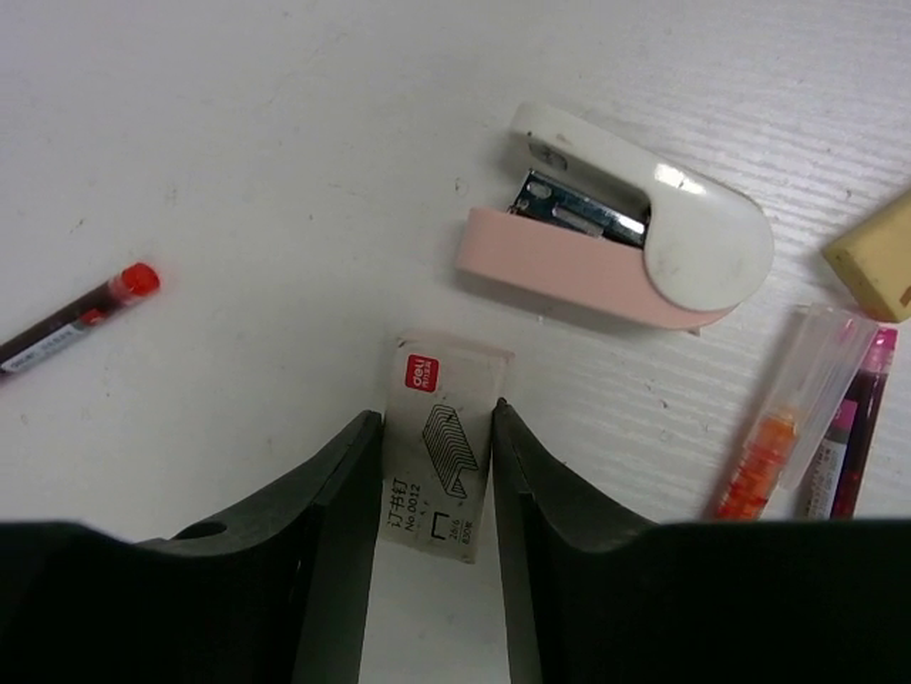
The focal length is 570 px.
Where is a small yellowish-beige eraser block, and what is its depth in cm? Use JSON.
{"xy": [871, 257], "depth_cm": 12.6}
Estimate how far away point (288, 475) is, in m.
0.098
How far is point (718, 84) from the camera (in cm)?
13.9
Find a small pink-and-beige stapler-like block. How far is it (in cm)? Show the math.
Location: (612, 228)
Opposite edges: (519, 193), (746, 296)
Size in the image = sqrt((746 - 519)**2 + (296 - 193)**2) = 249 px
Physical size ~ 5.4 cm
Distance = focal length * physical size / size in the image = 570 * 5.4 / 249 = 12.4 cm
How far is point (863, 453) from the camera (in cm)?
13.4
